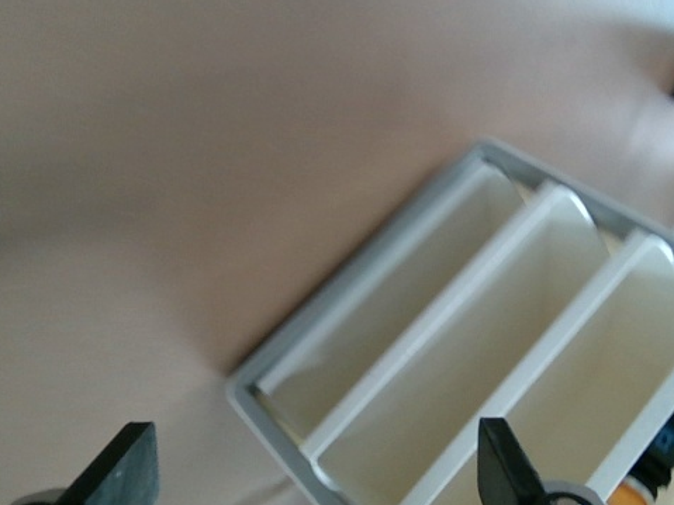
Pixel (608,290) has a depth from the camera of 34 cm.
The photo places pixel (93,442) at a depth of 35 cm.
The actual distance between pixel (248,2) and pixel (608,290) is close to 27 cm.
